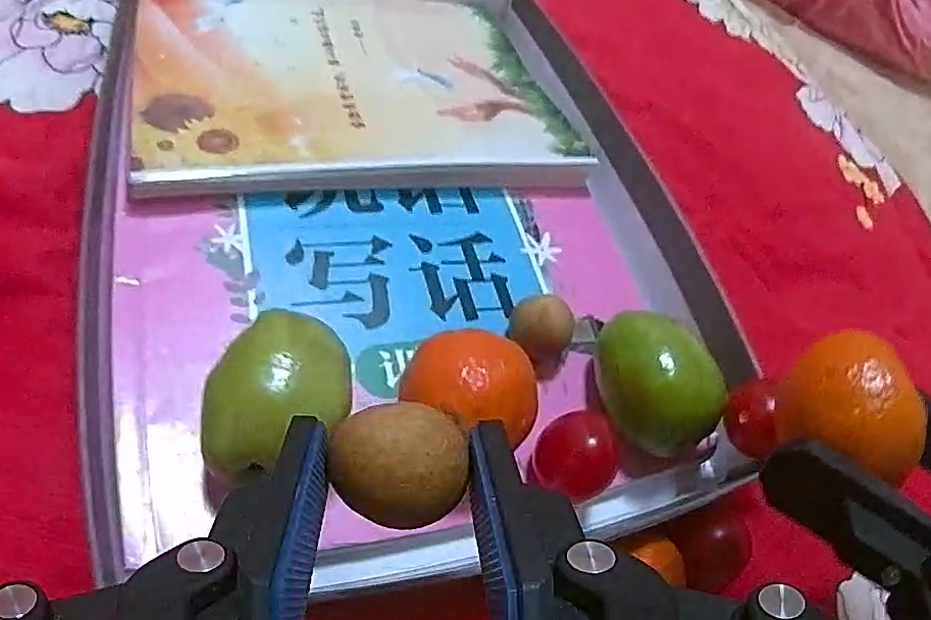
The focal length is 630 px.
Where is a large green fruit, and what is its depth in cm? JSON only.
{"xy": [282, 366], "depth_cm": 15.7}
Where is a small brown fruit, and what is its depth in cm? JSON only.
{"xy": [396, 462], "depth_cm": 10.8}
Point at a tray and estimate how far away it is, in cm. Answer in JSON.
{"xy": [174, 273], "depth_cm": 20.6}
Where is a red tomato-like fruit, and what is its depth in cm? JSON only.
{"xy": [577, 458], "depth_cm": 17.9}
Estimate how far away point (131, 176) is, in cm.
20.8
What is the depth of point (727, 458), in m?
0.20
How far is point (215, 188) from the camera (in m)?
0.23
